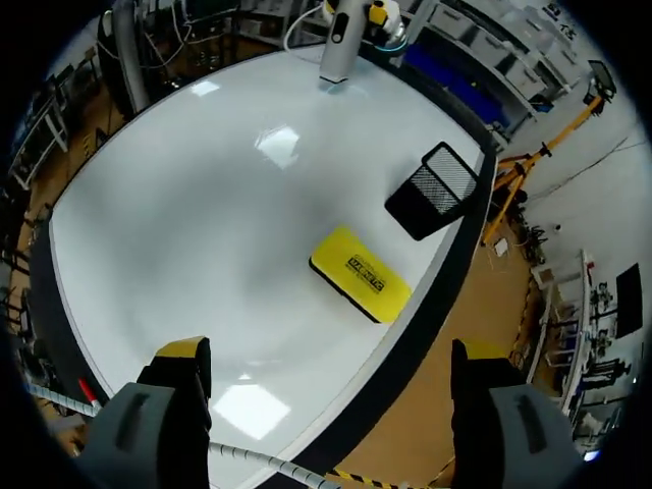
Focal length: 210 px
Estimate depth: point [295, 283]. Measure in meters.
~0.219 meters
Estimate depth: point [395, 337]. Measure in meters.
~0.227 meters
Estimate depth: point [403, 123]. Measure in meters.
~0.359 meters
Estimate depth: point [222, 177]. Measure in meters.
~0.235 meters
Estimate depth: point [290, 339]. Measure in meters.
~0.200 meters
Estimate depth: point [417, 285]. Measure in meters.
~0.255 meters
